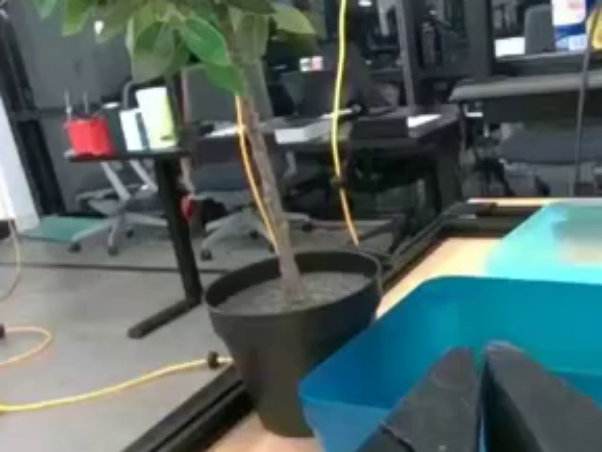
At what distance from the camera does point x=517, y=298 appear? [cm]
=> 47.7 centimeters
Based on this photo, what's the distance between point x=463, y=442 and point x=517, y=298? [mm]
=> 432 millimeters
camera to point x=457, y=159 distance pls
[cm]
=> 218.2 centimeters
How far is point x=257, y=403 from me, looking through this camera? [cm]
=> 46.4 centimeters
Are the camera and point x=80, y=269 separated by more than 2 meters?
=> yes
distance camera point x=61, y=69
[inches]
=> 167.8 inches
